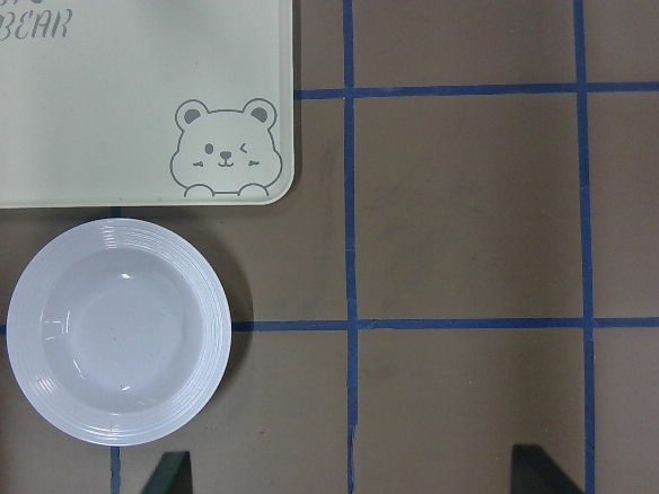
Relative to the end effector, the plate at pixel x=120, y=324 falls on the left.
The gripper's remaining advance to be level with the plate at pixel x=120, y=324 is 37.6 centimetres.
